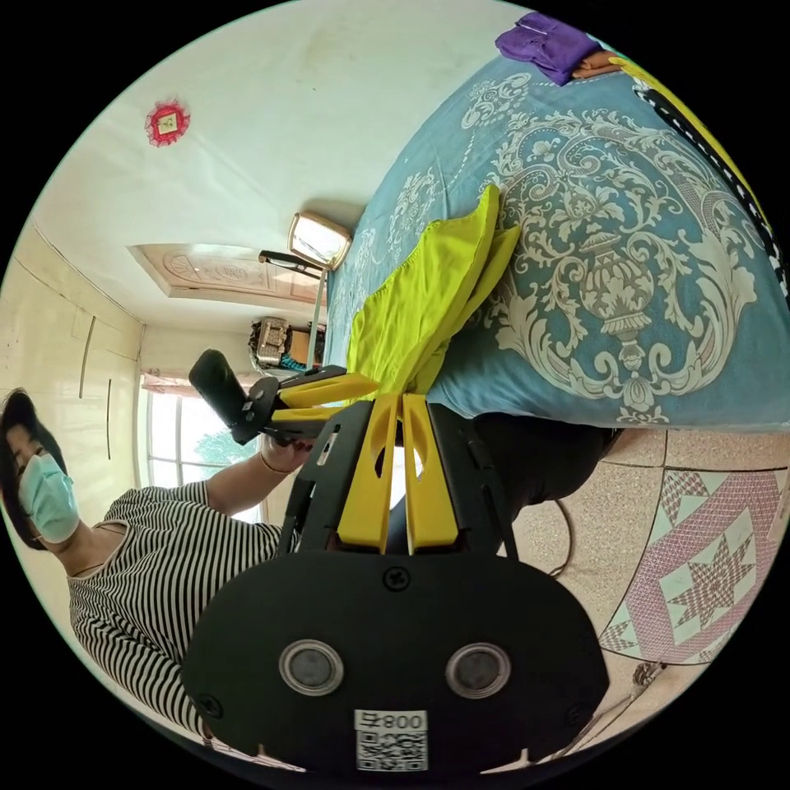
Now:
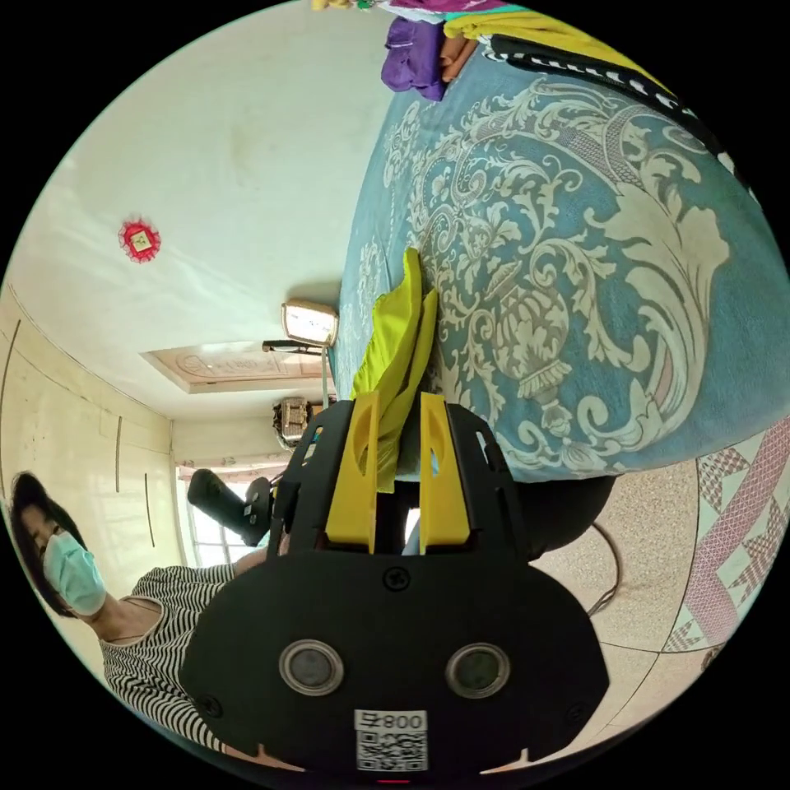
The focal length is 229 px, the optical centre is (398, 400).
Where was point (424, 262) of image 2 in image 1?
[507, 202]
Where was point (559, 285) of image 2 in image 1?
[650, 264]
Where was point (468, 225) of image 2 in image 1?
[572, 190]
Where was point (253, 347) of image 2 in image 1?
[249, 255]
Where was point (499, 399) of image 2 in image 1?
[580, 330]
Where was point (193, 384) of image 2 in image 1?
[175, 287]
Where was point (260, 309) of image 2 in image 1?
[270, 214]
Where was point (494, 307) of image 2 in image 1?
[588, 259]
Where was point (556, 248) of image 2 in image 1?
[652, 240]
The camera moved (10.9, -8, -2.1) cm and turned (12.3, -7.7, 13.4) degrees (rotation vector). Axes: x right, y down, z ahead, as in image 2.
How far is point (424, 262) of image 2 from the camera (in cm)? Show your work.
Match in image 1: (507, 202)
Lens distortion: too large to triangulate
Estimated depth ≈ 34.9 cm
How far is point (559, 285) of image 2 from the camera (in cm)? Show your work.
Match in image 1: (650, 264)
Lens distortion: too large to triangulate
Estimated depth ≈ 13.5 cm
